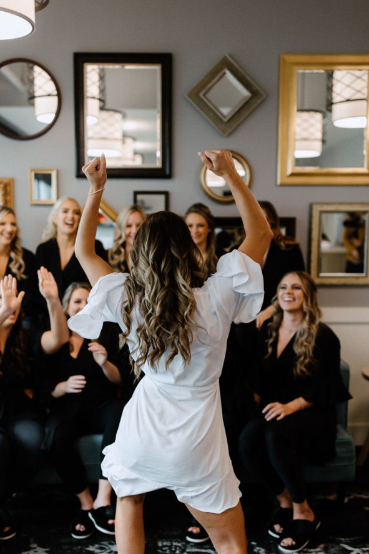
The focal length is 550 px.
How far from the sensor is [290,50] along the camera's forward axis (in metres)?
3.34

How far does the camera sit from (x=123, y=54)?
328cm

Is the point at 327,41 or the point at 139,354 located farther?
the point at 327,41

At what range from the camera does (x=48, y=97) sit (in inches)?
131

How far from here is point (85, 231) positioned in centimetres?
160

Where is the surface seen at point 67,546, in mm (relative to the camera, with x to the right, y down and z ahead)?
(-495, 1134, 2273)

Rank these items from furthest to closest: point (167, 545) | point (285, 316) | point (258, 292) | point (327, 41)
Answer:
1. point (327, 41)
2. point (285, 316)
3. point (167, 545)
4. point (258, 292)

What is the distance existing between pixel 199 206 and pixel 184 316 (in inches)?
65.3

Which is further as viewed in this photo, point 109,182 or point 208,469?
point 109,182

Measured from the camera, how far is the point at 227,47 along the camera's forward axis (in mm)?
3328

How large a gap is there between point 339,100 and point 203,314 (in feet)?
7.85

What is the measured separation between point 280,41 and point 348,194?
3.31ft

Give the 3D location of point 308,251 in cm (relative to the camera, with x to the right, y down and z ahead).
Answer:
(78, -16, 348)

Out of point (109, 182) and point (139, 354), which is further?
point (109, 182)

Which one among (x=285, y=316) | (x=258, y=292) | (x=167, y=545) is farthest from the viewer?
(x=285, y=316)

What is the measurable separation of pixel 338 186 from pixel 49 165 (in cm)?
180

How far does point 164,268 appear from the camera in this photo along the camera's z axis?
147cm

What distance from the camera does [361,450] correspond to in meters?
3.24

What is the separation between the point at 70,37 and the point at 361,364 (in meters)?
2.70

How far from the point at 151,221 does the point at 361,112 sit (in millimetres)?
2374

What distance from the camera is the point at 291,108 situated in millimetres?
3350

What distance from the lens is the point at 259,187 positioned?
11.2 ft

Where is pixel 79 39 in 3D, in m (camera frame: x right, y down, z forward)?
(-0.63, -1.42, 3.30)
